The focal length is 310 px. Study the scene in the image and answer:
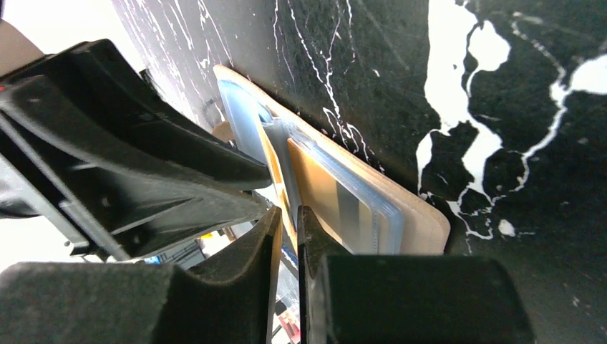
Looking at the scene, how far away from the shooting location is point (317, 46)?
3.93 inches

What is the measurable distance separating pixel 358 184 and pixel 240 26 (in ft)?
0.298

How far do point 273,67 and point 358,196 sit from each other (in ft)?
0.220

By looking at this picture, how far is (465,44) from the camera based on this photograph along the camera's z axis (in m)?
0.060

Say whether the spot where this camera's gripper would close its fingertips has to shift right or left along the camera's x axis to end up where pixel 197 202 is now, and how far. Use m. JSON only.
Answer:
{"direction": "left", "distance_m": 0.049}

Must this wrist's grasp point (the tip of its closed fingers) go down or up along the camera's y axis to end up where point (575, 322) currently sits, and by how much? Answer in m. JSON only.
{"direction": "down", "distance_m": 0.017}

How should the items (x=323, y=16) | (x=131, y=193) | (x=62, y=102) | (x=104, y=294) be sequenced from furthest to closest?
(x=131, y=193)
(x=62, y=102)
(x=323, y=16)
(x=104, y=294)

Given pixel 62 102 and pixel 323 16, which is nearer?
pixel 323 16

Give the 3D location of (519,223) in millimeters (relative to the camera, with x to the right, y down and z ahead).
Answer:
(50, 11, 71)

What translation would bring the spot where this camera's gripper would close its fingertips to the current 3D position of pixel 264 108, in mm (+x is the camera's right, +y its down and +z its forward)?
(-11, -50, 2)

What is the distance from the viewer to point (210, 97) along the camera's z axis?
0.257 metres

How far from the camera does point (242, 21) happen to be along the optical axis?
0.135 meters

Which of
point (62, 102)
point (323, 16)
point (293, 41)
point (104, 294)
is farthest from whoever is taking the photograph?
point (62, 102)

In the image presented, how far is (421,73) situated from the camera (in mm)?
72

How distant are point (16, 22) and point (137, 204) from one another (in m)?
0.497

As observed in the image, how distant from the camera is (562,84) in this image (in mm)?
50

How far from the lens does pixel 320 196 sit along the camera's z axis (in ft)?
0.473

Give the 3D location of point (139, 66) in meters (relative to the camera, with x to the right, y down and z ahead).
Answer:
(-0.304, -0.202, 0.571)

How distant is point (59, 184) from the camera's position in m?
0.138

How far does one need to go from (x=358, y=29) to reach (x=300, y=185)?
0.089 metres

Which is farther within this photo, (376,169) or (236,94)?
(236,94)

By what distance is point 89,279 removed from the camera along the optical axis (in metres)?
0.032

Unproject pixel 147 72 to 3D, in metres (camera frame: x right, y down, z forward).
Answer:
(-0.276, -0.182, 0.545)

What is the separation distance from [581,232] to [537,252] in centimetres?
1.3

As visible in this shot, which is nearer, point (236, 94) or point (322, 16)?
point (322, 16)

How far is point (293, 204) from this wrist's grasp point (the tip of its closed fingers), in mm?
19

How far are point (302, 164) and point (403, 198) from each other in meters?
0.057
